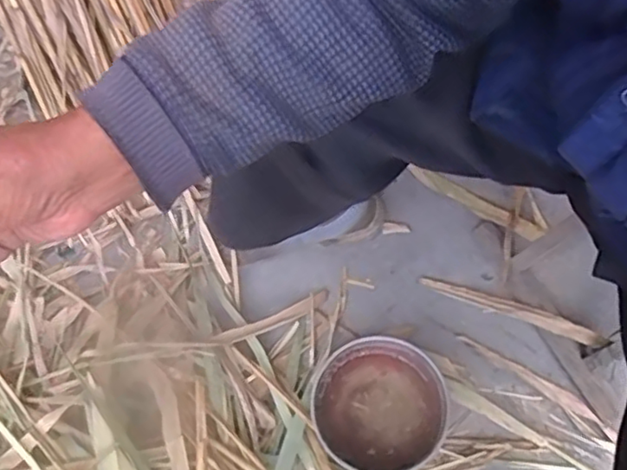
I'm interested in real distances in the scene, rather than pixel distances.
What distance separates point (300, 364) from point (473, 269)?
10.69 inches

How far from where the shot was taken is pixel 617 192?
0.941 ft

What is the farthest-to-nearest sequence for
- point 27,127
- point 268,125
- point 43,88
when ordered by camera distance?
point 43,88, point 268,125, point 27,127

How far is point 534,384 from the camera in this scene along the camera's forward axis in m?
0.797

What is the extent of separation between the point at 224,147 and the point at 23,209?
10.9 centimetres

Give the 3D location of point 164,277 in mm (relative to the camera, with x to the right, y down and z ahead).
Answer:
(-202, 58, 832)

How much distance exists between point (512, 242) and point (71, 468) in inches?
24.13

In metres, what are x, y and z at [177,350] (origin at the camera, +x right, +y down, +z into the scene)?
(-0.167, 0.141, 0.745)

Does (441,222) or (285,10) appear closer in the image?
(285,10)

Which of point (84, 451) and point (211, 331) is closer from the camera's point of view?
point (84, 451)

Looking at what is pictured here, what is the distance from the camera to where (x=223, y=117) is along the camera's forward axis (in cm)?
33.4

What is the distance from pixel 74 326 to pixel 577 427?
65.5 centimetres

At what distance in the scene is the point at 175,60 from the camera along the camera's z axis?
32.9 centimetres

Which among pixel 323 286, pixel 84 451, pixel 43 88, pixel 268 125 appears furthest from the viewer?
pixel 323 286

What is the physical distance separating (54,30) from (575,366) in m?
0.755

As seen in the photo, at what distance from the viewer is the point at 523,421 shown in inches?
30.77

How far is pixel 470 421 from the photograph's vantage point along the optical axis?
781 millimetres

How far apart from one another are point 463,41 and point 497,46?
40 mm

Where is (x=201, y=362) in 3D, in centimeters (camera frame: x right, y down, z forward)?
(-13.9, 15.8, 75.7)

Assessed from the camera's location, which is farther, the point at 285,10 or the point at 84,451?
the point at 84,451

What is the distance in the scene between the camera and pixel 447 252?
0.870m

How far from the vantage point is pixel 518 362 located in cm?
80.8

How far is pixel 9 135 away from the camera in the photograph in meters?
0.308
